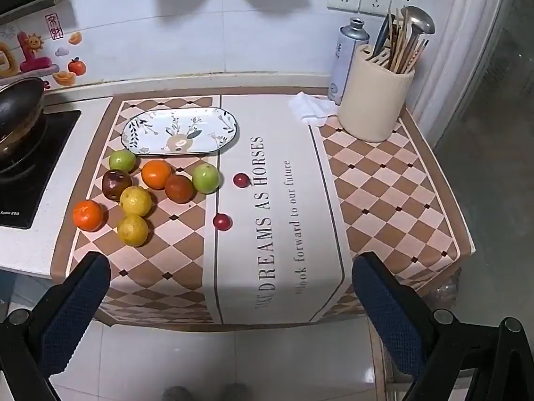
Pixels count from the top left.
The maximum extent of the oval patterned plate at (186, 129) is roughly 27.9 centimetres.
The small red fruit at (221, 221) has a depth from the camera of 52.3 centimetres.
The distance from the camera to the black wok at (3, 121) is 66.0 centimetres.
When the oval patterned plate at (186, 129) and the dark brown fruit at (116, 180) are compared by distance to the camera, the closer is the dark brown fruit.
The Euclidean distance from the small red fruit at (221, 221) to the dark brown fruit at (116, 180) measures 22.0 centimetres.
